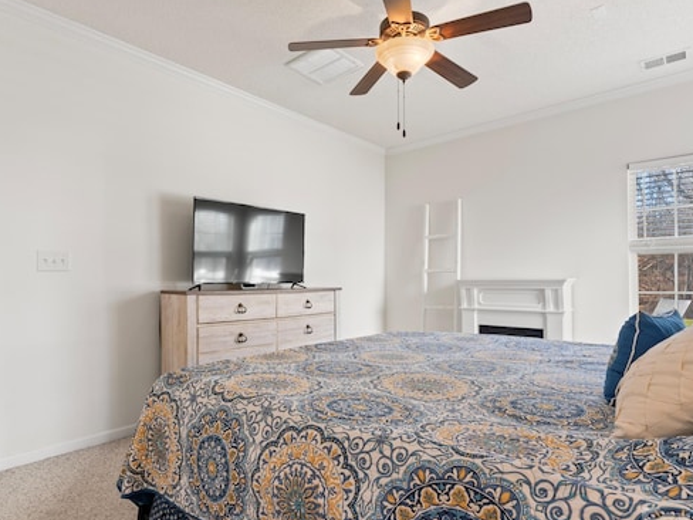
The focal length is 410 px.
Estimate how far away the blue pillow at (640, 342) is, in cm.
118.3
